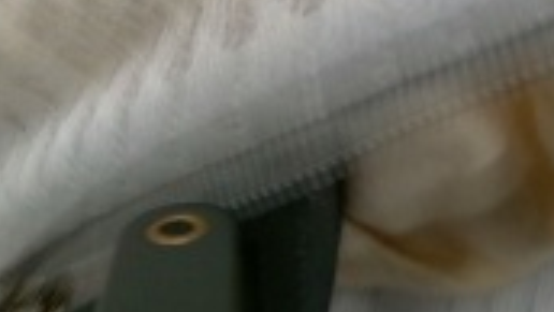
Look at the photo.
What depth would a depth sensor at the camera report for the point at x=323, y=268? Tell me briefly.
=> Along the camera's viewing axis, the point at x=323, y=268 is 8.3 centimetres out.
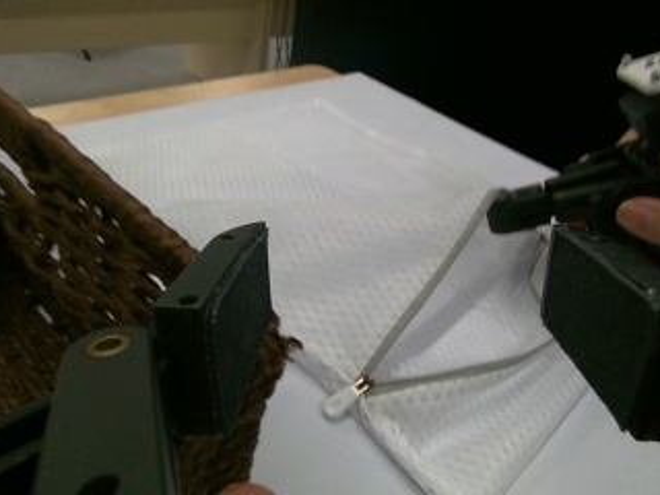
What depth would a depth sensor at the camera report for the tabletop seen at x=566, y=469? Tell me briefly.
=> Along the camera's viewing axis, the tabletop seen at x=566, y=469 is 22.5 centimetres out.
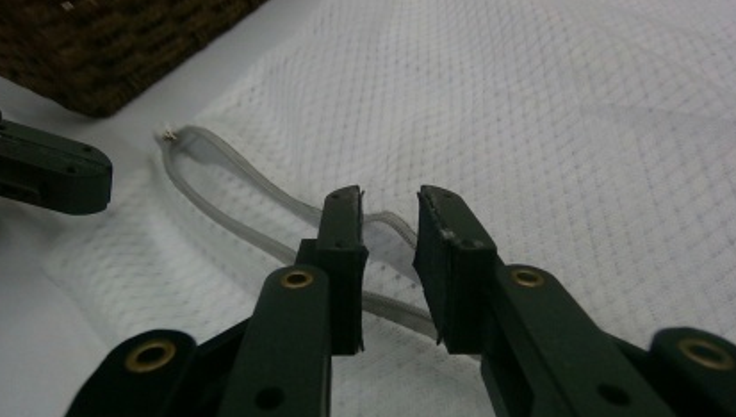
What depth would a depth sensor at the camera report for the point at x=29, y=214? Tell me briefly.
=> Along the camera's viewing axis, the point at x=29, y=214 is 19.2 centimetres out.
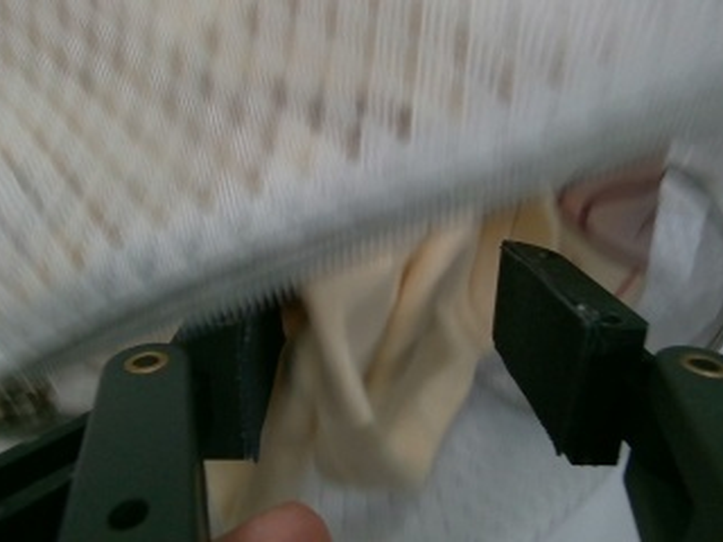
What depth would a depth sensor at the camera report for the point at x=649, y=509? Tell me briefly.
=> Along the camera's viewing axis, the point at x=649, y=509 is 6.7 centimetres out.
